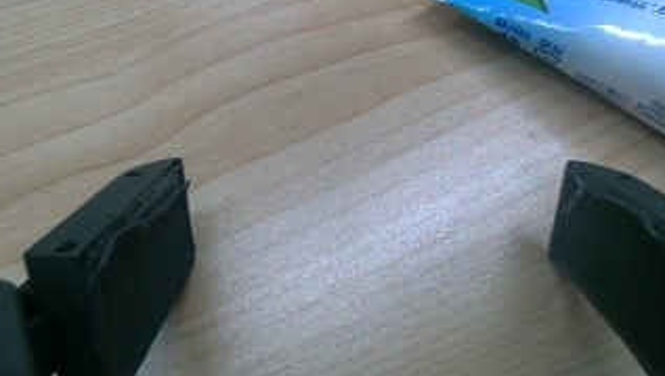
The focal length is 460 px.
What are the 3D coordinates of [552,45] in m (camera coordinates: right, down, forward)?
(0.055, -0.035, 0.112)

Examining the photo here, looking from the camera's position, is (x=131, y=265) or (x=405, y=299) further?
(x=405, y=299)

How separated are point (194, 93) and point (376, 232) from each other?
6.1 cm

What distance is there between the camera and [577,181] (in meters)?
0.083

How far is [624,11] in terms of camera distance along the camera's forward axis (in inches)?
4.15

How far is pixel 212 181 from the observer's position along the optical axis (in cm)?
11.0

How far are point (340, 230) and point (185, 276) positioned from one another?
3.5 cm

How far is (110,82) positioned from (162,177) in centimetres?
5.6

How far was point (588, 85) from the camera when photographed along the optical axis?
0.373ft

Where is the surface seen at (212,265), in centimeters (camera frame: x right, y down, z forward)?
(-2.7, 1.7, 10.1)

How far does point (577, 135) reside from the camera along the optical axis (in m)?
0.116

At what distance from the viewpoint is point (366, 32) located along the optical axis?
0.426 feet

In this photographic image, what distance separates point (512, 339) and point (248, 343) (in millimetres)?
56

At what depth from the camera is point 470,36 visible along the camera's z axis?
13.0 cm

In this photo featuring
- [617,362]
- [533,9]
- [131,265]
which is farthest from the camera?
[533,9]

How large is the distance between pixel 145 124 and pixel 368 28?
6.7cm

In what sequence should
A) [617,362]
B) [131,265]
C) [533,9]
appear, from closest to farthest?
[131,265] < [617,362] < [533,9]

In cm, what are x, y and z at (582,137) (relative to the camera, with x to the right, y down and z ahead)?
(6.4, -1.3, 11.5)

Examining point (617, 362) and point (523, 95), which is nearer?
point (617, 362)

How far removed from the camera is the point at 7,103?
11.9 centimetres

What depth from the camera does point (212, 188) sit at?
0.359ft
